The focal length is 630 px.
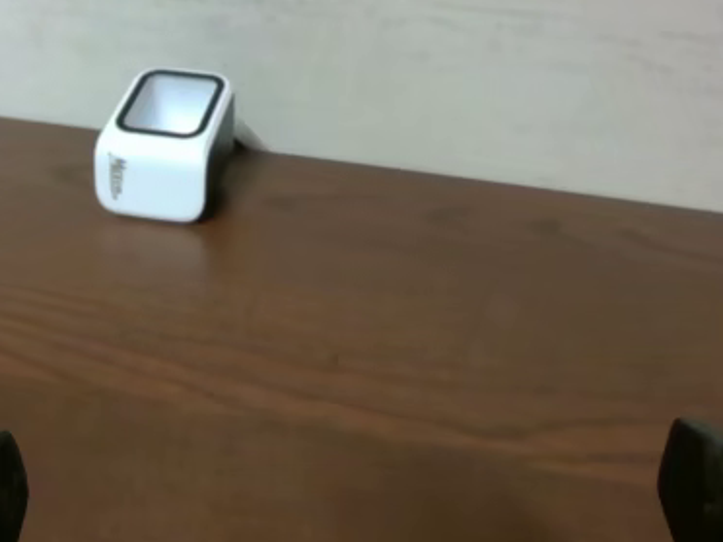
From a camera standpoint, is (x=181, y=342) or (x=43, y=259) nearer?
(x=181, y=342)

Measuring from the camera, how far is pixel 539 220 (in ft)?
1.818

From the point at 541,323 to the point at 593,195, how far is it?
23.9 cm

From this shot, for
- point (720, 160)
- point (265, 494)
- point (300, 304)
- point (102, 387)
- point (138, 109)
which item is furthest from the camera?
point (720, 160)

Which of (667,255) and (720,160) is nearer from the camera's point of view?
(667,255)

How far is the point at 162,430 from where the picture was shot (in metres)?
0.315

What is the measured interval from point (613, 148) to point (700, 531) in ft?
1.809

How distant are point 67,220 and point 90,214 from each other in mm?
19

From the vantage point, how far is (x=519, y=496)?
305 mm

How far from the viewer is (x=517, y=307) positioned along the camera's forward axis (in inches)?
17.31

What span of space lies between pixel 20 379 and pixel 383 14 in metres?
0.405

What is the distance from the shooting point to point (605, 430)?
0.348m

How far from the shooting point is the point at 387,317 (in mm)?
413

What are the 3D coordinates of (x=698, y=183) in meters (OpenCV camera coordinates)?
(0.313, -0.082, 0.596)

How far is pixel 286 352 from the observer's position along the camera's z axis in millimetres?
375

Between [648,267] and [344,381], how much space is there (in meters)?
0.284

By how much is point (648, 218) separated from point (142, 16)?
0.491 metres

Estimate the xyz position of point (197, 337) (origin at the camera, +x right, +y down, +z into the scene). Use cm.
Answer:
(-9.9, 4.0, 37.8)

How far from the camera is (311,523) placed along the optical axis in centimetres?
28.0

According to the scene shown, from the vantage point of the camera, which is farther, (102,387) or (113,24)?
(113,24)

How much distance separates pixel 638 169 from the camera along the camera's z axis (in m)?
0.596

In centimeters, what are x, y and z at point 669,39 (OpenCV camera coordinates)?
(25.8, -19.4, 53.3)

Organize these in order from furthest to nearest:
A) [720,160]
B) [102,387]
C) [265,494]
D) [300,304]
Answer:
1. [720,160]
2. [300,304]
3. [102,387]
4. [265,494]
